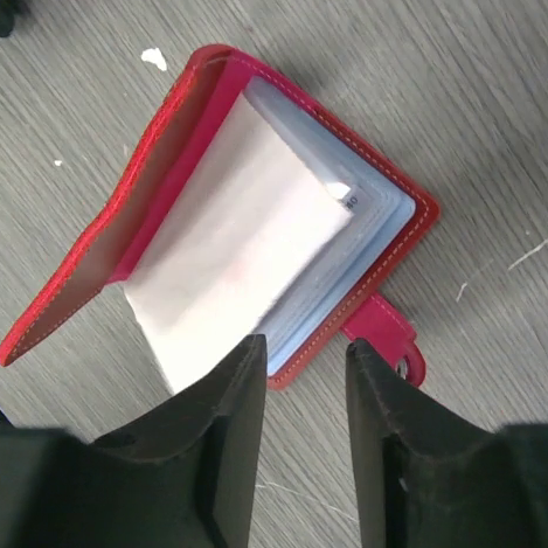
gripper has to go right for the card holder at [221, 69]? No
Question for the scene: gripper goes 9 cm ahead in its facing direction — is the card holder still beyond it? No
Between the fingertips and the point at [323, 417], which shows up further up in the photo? The fingertips
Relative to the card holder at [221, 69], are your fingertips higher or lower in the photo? Lower
